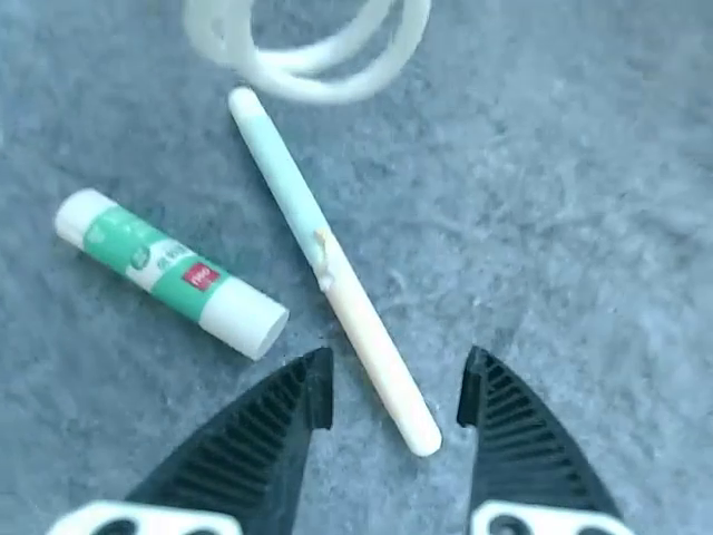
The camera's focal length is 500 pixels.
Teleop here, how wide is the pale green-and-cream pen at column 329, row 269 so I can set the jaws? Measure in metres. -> Around 0.012 m
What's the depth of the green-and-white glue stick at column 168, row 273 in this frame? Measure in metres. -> Around 0.160 m
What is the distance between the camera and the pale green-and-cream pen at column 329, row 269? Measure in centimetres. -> Around 16.9 cm
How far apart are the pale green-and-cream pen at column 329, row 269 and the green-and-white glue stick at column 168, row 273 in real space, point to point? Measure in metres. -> Around 0.051 m
